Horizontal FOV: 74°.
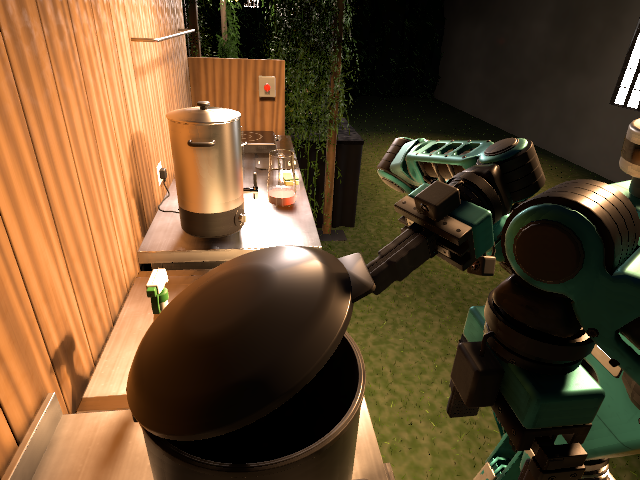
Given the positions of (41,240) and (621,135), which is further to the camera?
(621,135)

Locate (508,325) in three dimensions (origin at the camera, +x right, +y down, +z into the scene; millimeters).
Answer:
(121, 55, 271)

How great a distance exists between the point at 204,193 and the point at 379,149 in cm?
476.2

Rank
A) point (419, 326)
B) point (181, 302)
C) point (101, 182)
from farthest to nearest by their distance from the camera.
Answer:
1. point (419, 326)
2. point (101, 182)
3. point (181, 302)

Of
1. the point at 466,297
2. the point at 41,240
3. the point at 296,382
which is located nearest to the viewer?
the point at 296,382

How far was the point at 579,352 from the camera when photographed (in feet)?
0.852

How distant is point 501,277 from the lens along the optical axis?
3.012 metres

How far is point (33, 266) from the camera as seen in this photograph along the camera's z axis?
2.454 ft

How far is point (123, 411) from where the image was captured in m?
0.816

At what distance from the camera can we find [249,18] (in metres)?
8.581

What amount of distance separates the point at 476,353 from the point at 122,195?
1188 millimetres

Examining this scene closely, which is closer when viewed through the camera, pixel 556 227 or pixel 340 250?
pixel 556 227

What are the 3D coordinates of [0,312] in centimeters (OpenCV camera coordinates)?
(-49.3, 11.2, 65.1)

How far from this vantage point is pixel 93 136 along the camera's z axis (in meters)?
1.035

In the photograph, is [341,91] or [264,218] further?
[341,91]

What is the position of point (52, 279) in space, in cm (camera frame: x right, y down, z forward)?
(-51.7, 7.6, 81.5)

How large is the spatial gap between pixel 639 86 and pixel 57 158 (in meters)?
4.851

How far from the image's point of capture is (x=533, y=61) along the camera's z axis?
21.042ft

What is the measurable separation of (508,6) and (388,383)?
7288mm

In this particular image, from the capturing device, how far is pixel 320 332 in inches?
14.14

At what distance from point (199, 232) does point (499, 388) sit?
1272 millimetres

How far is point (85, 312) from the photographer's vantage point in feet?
3.155

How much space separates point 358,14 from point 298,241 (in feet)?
29.410
